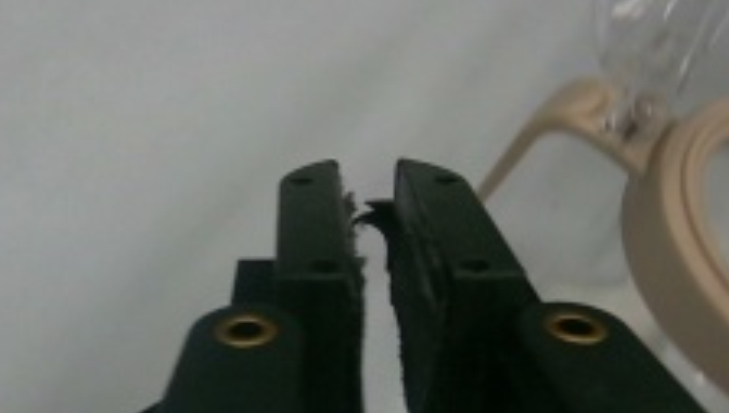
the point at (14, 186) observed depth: 0.219 m
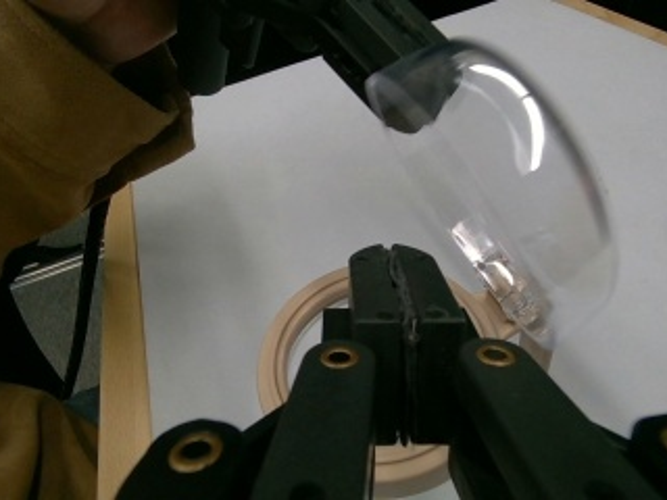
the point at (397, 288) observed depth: 0.091 m
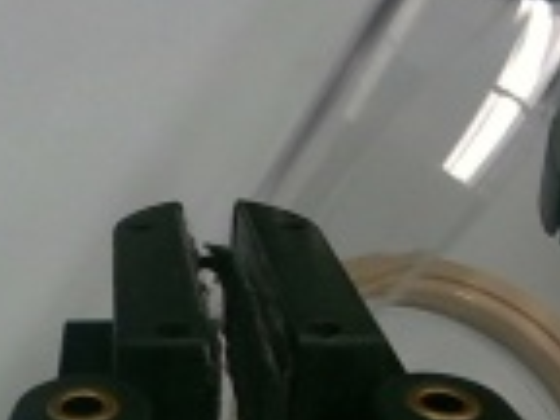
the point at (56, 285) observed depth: 0.279 m
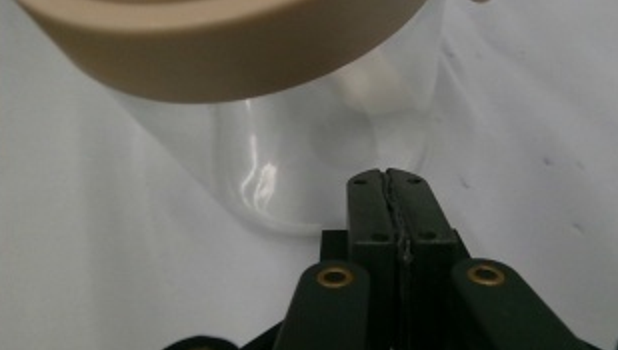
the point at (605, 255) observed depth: 0.121 m
